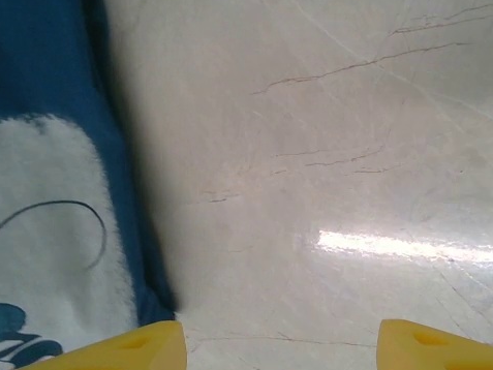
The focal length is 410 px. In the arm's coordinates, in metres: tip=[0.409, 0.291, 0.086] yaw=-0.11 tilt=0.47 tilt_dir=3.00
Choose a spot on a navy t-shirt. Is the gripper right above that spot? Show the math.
Navy t-shirt: at (56, 267)
Spot straight below the gripper: (364, 207)
Offset right in the image ≈ -0.121 m
Offset up in the image ≈ -0.034 m
Image right, in the arm's axes = (cos(yaw), sin(yaw)) = (cos(-0.11), sin(-0.11)) = (0.994, -0.110)
Image up, in the arm's axes = (-sin(yaw), cos(yaw)) = (0.110, 0.994)
Move = offset right × image right + offset up × image up = -0.121 × (0.994, -0.110) + (-0.034) × (0.110, 0.994) = (-0.124, -0.020) m
Target = tip + move = (0.409, 0.291) + (-0.124, -0.020) = (0.285, 0.271) m
Distance to move = √((-0.124)² + (-0.020)²) = 0.126 m
Lined up (within 0.02 m)? 0.126 ≥ 0.02, so no
